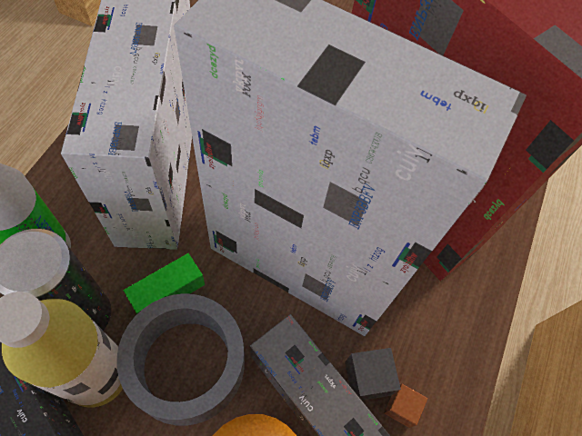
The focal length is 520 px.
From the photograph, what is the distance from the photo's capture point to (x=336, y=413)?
1.391ft

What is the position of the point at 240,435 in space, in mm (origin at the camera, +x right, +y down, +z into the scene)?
(-37, 160, 383)

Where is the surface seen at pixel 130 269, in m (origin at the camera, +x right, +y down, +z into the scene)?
(-0.155, 0.050, 0.507)

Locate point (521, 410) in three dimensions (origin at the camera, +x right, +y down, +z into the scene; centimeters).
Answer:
(55.9, 46.6, 125.4)

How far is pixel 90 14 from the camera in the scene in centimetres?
171.6

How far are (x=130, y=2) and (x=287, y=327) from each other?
0.307 m

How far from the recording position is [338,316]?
486 mm

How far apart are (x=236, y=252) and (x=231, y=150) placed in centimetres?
16.9

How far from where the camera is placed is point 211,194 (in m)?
0.414

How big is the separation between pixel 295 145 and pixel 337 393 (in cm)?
23.3

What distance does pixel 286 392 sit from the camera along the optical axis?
16.89 inches

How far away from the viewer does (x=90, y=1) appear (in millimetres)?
1690

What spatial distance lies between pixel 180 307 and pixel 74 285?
0.092 metres

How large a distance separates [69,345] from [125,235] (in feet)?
0.558

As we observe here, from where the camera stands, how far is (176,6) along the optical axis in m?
0.451

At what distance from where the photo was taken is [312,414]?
0.422 meters

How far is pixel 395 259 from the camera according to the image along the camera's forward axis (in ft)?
1.120

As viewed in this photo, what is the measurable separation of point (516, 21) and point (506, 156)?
0.309ft
